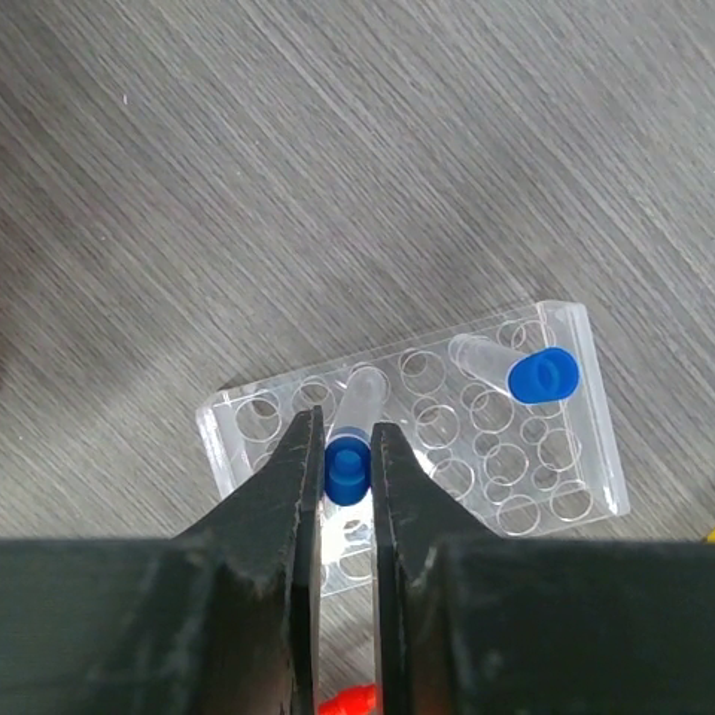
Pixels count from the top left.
Operator: Set the gripper width for the blue cap at column 541, row 376: how wide is it? Report lengths in millimeters.
Robot: 17 mm
Operator: please estimate depth for the blue cap at column 541, row 376
Report lengths in millimeters.
Robot: 158 mm
